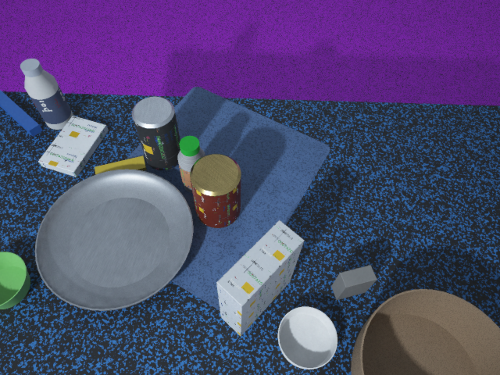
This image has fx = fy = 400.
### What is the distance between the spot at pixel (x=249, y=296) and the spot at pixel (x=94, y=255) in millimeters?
297

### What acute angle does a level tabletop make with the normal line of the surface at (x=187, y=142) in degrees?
90

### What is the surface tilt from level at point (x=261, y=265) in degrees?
0

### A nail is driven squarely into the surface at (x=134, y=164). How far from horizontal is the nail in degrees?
90

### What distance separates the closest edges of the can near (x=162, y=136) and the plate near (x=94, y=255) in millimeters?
23

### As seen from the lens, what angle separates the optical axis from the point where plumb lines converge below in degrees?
32

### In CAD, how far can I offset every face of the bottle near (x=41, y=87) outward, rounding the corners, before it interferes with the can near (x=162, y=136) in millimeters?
168

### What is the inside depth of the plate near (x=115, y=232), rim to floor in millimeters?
25

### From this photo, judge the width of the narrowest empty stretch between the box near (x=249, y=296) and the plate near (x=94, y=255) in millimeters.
84

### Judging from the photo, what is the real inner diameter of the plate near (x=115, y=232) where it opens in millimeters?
231

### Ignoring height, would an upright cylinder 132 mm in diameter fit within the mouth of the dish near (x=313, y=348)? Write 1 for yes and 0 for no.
0

